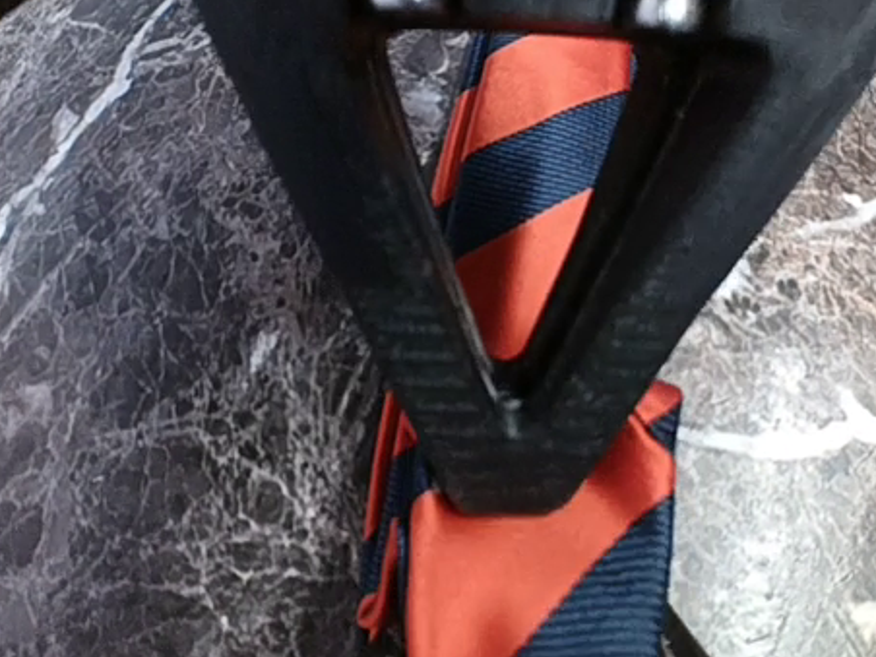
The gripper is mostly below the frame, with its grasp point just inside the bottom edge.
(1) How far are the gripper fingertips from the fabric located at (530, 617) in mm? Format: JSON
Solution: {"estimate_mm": 18}
